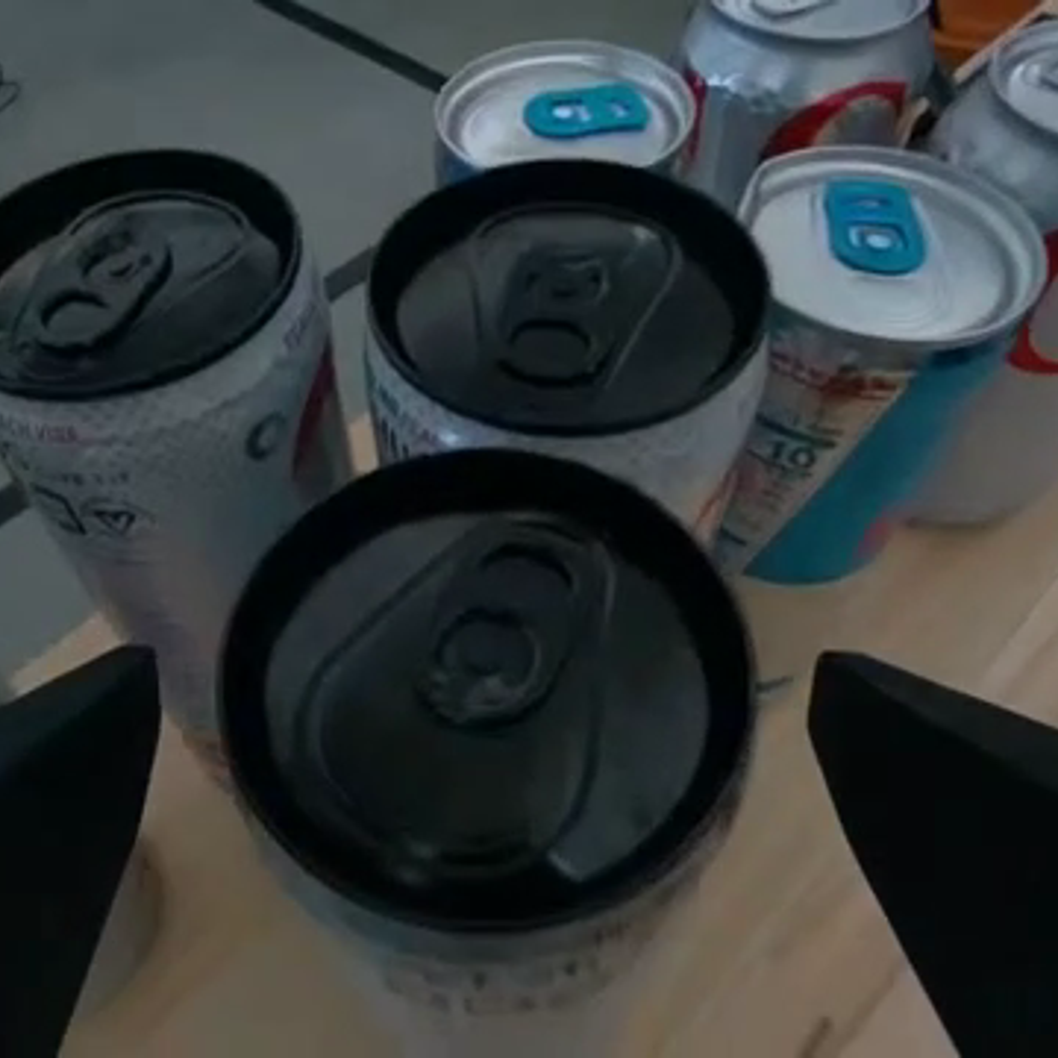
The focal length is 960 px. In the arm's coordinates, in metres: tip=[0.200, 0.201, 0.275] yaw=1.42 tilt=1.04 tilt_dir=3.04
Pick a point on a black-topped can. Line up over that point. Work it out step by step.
Black-topped can: pixel (483, 692)
Going straight down, the gripper lands at: (511, 704)
Gap right in the picture ≈ -0.002 m
Gap up in the picture ≈ -0.005 m
Picture right, in the arm's axes = (cos(yaw), sin(yaw)) = (cos(1.42), sin(1.42)) = (0.150, 0.989)
Picture up, in the arm's axes = (-sin(yaw), cos(yaw)) = (-0.989, 0.150)
Move = gap right × picture right + gap up × picture up = -0.002 × (0.150, 0.989) + (-0.005) × (-0.989, 0.150) = (0.005, -0.003) m
Target = tip + move = (0.200, 0.201) + (0.005, -0.003) = (0.205, 0.198) m
Distance to move = √(0.005² + (-0.003)²) = 0.006 m
Lined up to begin with (within 0.02 m)? 0.006 < 0.02, so yes
